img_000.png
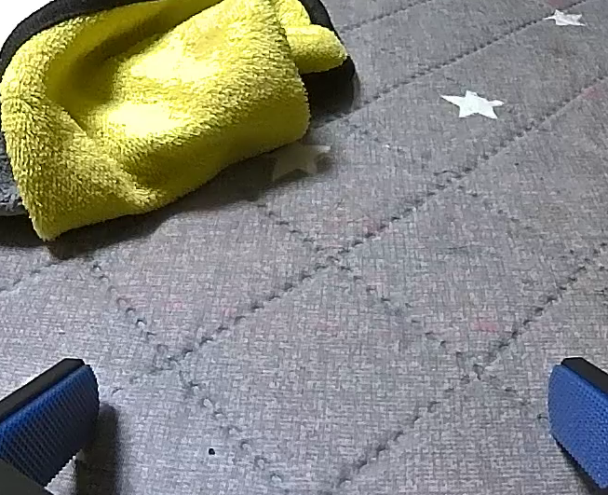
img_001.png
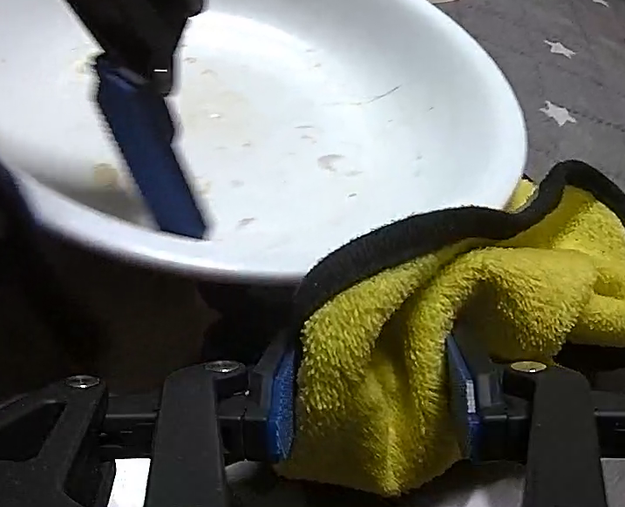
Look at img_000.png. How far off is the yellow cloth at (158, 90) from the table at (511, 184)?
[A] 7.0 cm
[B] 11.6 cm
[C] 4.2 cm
B
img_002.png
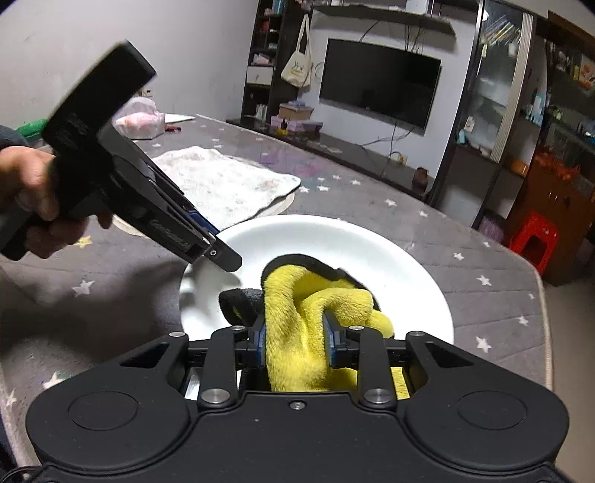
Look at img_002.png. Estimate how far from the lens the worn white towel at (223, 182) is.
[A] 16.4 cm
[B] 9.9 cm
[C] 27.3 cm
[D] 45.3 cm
D
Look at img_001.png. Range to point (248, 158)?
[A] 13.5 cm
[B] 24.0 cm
B
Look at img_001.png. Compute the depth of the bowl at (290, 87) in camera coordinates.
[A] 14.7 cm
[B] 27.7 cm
B
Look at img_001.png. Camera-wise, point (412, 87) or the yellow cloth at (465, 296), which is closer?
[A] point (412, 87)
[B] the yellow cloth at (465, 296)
B
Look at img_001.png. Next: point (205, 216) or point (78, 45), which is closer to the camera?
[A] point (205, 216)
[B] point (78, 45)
A
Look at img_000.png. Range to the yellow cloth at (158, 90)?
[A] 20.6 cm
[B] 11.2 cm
A
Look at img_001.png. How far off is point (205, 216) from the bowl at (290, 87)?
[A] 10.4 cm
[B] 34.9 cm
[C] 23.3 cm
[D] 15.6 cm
A
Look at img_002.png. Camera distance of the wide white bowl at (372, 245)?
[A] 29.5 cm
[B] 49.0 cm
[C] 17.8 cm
A
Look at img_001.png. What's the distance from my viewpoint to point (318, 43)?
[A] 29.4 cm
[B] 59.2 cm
A
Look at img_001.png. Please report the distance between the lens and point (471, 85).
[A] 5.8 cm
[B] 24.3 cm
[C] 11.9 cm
B
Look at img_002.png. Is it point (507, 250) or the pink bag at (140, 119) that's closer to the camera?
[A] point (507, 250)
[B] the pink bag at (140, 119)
A
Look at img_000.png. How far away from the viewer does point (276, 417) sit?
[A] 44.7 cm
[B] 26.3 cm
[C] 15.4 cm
C
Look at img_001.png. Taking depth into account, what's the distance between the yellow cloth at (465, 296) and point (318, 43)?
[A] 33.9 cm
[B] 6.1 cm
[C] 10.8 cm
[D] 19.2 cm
D
